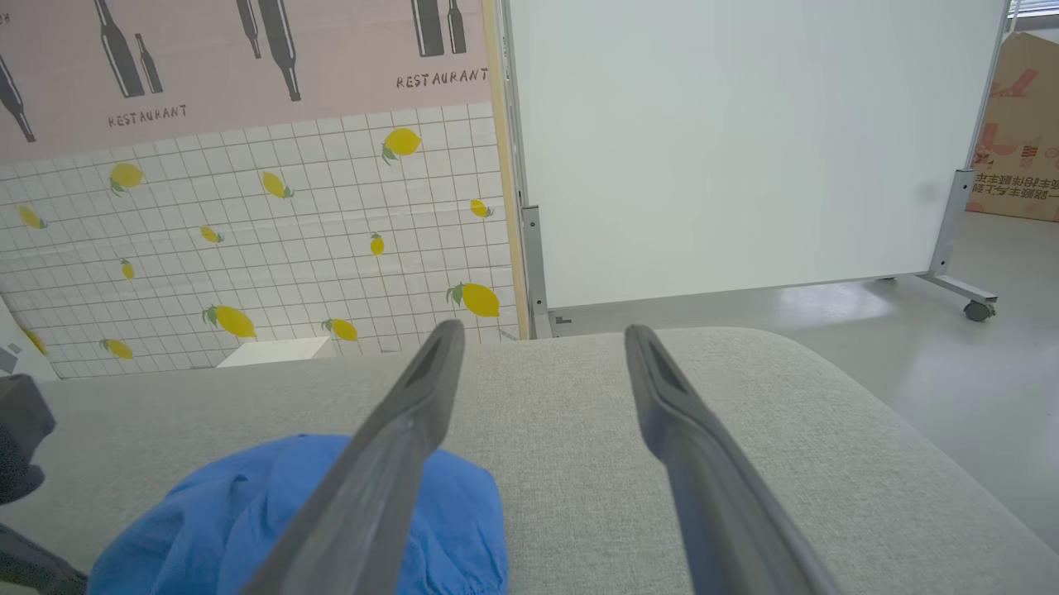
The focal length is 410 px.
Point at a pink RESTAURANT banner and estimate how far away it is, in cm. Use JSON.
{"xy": [130, 71], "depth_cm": 75.3}
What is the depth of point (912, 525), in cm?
21.3
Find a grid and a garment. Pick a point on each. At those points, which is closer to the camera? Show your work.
Grid: pixel (292, 269), depth: about 92.1 cm
Garment: pixel (193, 548), depth: about 15.8 cm
Comparison: 15.8 < 92.1
Closer: garment
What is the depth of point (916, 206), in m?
1.04
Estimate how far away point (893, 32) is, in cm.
88.2
